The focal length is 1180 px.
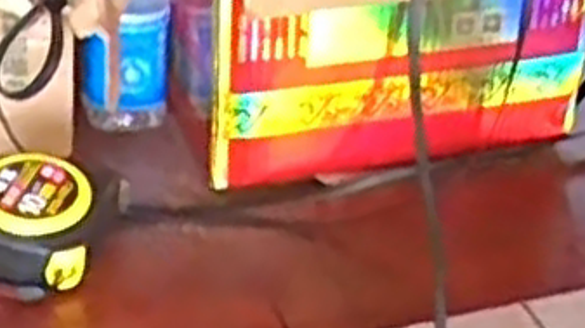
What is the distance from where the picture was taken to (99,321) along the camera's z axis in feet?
2.333

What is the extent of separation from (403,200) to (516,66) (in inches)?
4.94

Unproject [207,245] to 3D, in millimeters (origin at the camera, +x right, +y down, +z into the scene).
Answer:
(-56, 53, 773)

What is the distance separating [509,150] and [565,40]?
8.8 cm

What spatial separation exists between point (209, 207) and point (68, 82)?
0.422ft

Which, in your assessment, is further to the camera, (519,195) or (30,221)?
(519,195)

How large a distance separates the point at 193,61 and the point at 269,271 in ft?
0.572

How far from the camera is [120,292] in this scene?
0.724 m

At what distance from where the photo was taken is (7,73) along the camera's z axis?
2.618ft

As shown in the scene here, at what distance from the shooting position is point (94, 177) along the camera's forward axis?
28.63 inches

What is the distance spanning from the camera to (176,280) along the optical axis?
29.38 inches

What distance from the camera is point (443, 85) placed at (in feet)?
2.717

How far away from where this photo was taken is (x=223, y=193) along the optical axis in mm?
809

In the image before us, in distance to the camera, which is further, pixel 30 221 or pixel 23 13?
pixel 23 13

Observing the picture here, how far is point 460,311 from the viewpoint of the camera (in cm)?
72.1

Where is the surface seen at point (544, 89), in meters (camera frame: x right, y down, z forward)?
(0.185, -0.055, 0.875)

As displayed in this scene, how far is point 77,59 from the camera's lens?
2.614 feet

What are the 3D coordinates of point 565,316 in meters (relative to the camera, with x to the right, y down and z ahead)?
(0.163, 0.091, 0.721)

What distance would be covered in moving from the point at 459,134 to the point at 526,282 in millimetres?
131

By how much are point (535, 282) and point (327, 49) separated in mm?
215
